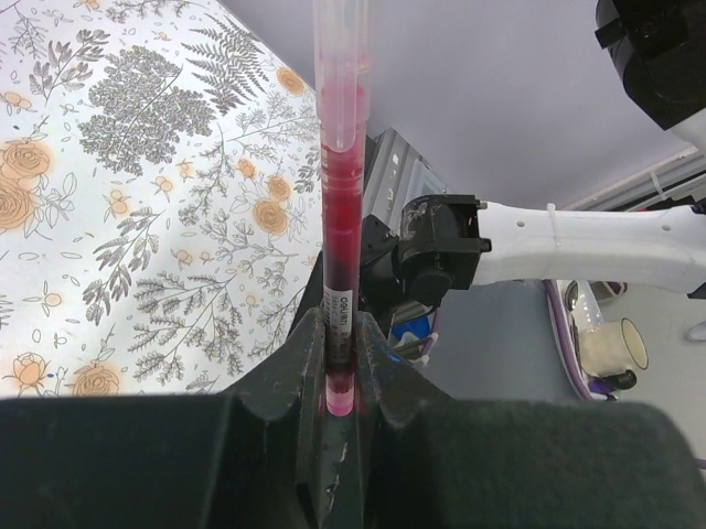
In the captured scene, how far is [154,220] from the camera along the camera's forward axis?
35.2 centimetres

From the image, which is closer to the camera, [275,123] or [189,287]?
[189,287]

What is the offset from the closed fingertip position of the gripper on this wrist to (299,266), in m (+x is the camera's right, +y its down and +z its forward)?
(-0.043, -0.020, 0.285)

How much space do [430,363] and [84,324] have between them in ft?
1.19

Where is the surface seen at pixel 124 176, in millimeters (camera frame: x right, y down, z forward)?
(-179, -75, 350)

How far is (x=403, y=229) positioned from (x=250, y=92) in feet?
0.81

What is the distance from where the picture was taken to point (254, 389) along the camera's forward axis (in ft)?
0.27

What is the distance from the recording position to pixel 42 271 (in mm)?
285

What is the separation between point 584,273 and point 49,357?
40.9 centimetres

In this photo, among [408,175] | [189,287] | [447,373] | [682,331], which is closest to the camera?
[189,287]

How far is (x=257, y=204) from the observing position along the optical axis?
0.43 m

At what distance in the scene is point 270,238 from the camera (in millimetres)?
424

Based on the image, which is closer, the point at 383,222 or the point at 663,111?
the point at 663,111

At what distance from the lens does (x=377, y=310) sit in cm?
44.0

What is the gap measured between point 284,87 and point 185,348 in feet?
1.16

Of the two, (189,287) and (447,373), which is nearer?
(189,287)

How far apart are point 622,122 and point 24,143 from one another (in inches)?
25.71

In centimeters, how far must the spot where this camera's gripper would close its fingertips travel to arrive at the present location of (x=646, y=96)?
21.3

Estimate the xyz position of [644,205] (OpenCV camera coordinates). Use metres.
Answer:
(0.420, -0.088, 0.597)

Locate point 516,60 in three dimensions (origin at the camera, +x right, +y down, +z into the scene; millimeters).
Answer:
(216, -261, 537)

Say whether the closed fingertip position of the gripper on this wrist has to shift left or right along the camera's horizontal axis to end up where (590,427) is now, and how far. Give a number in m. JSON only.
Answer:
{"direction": "right", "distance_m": 0.020}

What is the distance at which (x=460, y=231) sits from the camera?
37.4cm

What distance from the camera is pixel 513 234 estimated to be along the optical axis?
368 mm

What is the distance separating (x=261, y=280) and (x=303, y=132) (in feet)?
0.71

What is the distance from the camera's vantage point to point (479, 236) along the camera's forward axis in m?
0.37

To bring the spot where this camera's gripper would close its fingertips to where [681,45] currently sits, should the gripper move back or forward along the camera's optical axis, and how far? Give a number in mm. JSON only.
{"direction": "forward", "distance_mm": 55}

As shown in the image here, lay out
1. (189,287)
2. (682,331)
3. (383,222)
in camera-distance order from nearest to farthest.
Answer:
(189,287) → (383,222) → (682,331)
